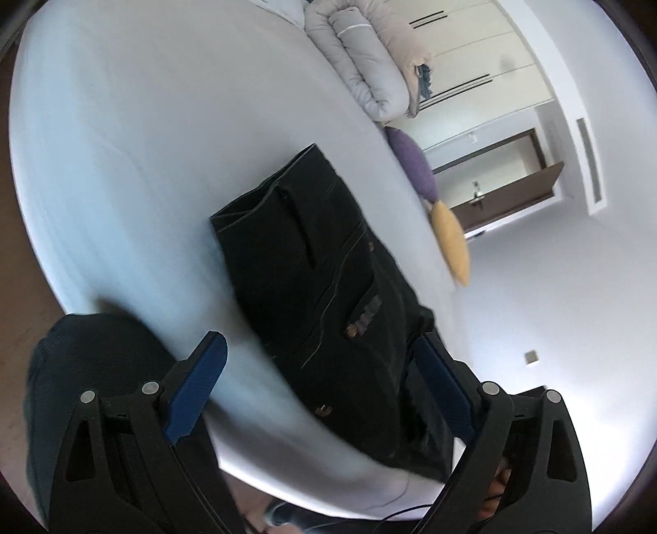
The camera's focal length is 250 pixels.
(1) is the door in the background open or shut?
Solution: open
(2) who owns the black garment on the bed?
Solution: can't tell from the photo
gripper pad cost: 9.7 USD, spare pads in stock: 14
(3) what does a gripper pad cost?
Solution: 9.7 USD
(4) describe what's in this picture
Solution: A black garment lies on a bed with a pale sheet between two dark gripper fingers with blue pads, with bedding, a purple and a yellow cushion, white cabinets and a doorway behind.
(5) Say how far the rolled grey duvet at (366, 62) is from the pale grey bed sheet at (123, 144). Answer in centimetres. Return JSON.
Solution: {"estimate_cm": 106.1}
